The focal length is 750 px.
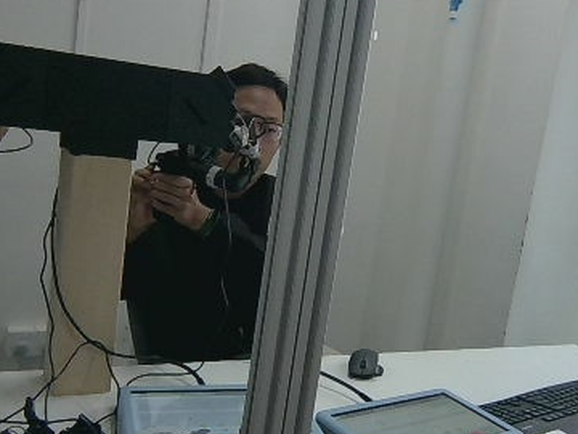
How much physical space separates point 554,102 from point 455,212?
53.4 cm

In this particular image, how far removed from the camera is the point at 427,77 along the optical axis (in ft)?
9.052

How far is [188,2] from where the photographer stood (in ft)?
8.102

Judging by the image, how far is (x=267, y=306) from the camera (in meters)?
0.674

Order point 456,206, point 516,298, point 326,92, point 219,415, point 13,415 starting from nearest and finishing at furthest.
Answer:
point 326,92 < point 13,415 < point 219,415 < point 516,298 < point 456,206

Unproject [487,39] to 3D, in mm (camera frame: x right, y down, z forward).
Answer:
(696, -623, 2595)

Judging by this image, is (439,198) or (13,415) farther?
(439,198)

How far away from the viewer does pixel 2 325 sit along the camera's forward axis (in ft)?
7.954

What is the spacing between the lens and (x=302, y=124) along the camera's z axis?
653 mm

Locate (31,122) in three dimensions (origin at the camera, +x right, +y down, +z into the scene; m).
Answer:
(-0.381, -0.139, 1.131)

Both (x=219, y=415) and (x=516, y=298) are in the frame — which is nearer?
(x=219, y=415)

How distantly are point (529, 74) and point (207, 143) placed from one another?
5.110 feet

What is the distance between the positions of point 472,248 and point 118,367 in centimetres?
161.1

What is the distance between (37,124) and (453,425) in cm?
81.3

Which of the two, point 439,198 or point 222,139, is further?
point 439,198

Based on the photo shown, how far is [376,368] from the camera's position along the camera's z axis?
4.861 feet

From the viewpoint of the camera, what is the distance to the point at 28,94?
112.3 centimetres

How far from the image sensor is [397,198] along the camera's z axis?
2.892 m

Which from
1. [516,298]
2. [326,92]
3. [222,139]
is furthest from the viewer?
[516,298]

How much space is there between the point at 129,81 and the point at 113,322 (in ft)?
1.276

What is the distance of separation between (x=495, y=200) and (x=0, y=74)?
1.842 meters

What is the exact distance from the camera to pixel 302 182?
0.661 meters

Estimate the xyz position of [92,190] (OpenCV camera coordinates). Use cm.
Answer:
(-30.6, -4.1, 118.6)
